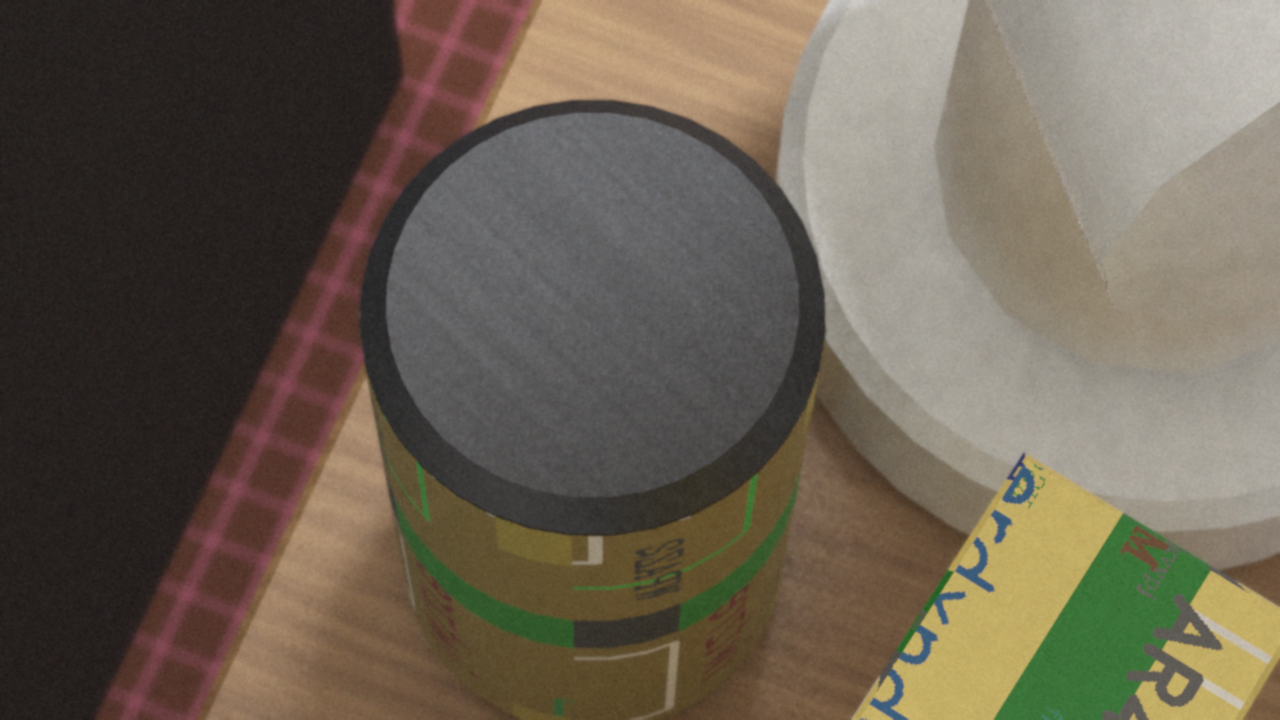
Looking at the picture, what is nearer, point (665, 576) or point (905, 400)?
point (665, 576)

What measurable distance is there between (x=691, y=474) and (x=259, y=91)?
2.721 ft

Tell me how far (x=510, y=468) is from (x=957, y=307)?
127mm

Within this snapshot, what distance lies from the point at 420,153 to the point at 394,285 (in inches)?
39.98

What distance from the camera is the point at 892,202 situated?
1.841 ft

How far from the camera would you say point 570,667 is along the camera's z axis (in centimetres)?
51.9

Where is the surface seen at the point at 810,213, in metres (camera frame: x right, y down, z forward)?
(0.029, -0.025, 0.560)

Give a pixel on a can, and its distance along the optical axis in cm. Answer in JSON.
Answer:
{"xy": [592, 404], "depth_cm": 45.5}

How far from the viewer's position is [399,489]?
19.20 inches

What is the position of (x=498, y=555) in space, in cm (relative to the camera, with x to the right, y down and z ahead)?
(-2.0, 2.8, 47.2)

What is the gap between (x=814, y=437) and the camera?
22.96 inches

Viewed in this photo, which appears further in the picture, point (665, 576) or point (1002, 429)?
point (1002, 429)

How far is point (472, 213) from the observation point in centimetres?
46.5

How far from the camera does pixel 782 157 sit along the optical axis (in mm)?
567

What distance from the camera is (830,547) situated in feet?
1.89

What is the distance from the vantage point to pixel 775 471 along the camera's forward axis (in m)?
0.47

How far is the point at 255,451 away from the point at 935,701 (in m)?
1.07

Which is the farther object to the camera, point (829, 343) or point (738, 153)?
point (829, 343)
